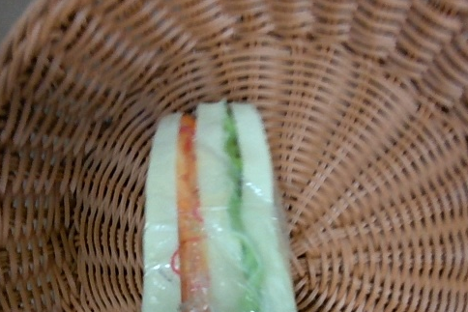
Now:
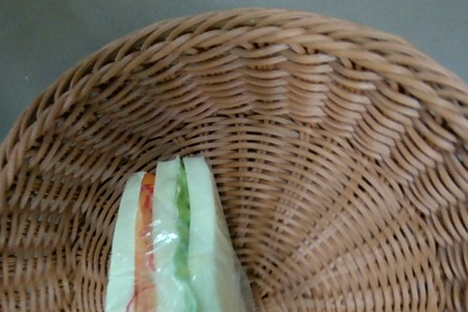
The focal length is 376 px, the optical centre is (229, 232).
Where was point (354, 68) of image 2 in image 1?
out of view
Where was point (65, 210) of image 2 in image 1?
[51, 190]
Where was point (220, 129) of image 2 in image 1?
[204, 65]
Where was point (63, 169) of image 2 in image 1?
[40, 142]
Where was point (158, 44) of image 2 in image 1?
out of view
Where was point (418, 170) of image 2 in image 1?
[432, 52]
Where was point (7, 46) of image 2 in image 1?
out of view
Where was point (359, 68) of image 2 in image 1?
out of view
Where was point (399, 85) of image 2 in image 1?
out of view
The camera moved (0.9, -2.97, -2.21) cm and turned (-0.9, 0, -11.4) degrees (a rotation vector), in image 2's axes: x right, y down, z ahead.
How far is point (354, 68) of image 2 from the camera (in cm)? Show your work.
Same point in image 1: out of view, so can't triangulate
Estimated depth: about 15.3 cm
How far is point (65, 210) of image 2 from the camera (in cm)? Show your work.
Same point in image 1: (51, 190)
Lens distortion: small
Without the rotation = (51, 190) rotated by (0.9, 0, 11.4) degrees = (63, 150)
Parallax in y = 150 - 210 = -60 px
Pixels from centre = 150 - 232 = -82 px
Depth = (focal length * move down - pixels from centre * move ahead) / parallax = (376 * (-2.97) - (-82) * (-2.21)) / (-60) = (-1116.72 - 181.22) / (-60) = -1297.94 / (-60) = 21.6 cm
